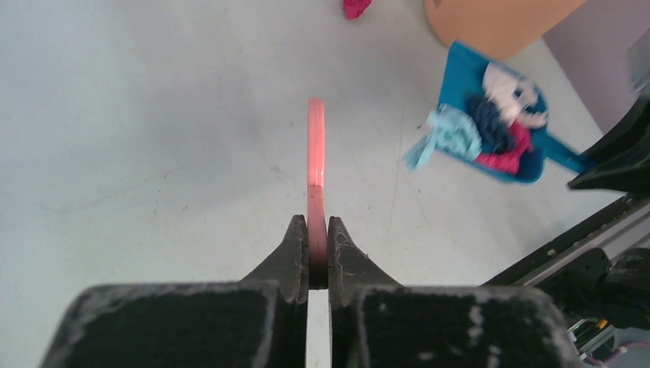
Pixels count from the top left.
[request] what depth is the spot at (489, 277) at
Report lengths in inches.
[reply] 18.9 in
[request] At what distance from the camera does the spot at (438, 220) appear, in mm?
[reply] 483 mm
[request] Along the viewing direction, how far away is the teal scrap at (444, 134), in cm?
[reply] 27.6 cm
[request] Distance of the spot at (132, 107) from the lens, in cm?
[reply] 42.2 cm
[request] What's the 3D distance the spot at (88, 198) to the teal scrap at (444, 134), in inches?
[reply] 15.6 in
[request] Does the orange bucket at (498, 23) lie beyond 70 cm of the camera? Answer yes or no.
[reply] no
